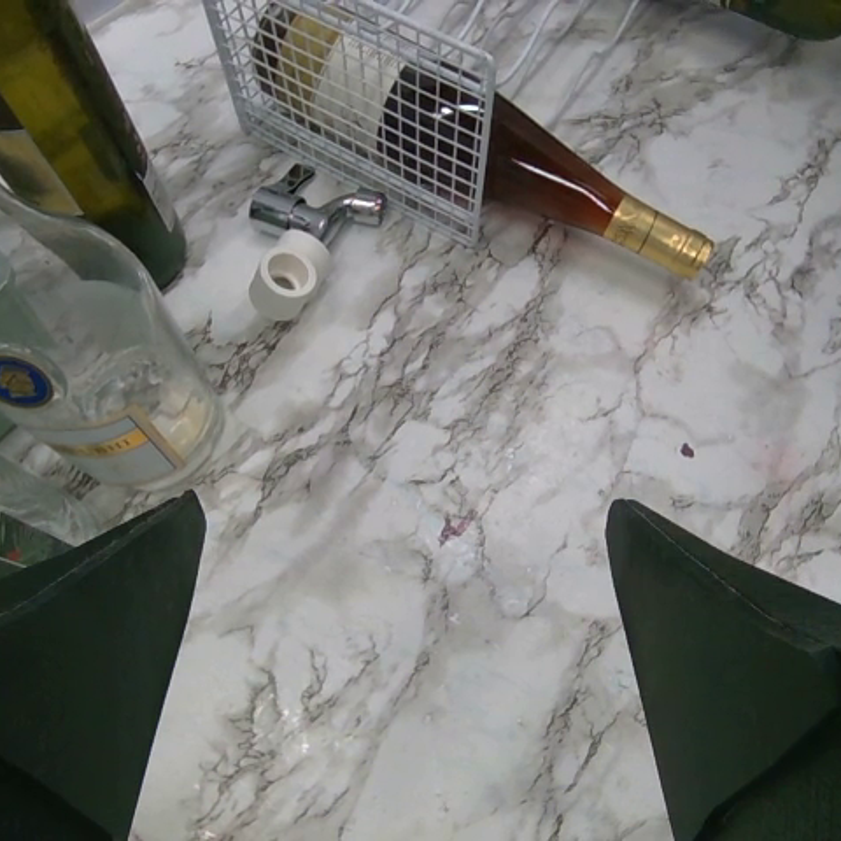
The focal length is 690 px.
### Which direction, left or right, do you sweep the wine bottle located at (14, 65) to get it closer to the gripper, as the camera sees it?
Right.

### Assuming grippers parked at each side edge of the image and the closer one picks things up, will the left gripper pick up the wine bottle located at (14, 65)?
Yes.

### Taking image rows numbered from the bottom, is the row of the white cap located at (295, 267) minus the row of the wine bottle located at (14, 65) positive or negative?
Negative.

